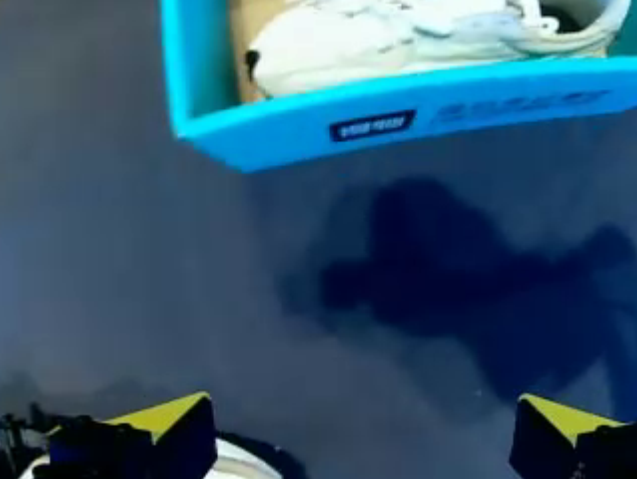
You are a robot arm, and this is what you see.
> Does the spot at [506, 104] sit beyond the 10 centimetres mark from the camera?
Yes.
> does the spot at [202, 278] exceed 10 centimetres in distance from the camera
Yes.
> Estimate the camera's range to the spot at [54, 126].
36.6 centimetres.
> What's the distance from my viewpoint to the spot at [240, 464]?
31.4 centimetres.
> Along the viewing direction, how far away is the spot at [412, 182]?
33.7 centimetres.
> Range to the spot at [322, 154]?
32.7 centimetres.
> Report the depth value at the spot at [420, 422].
34.0 centimetres.
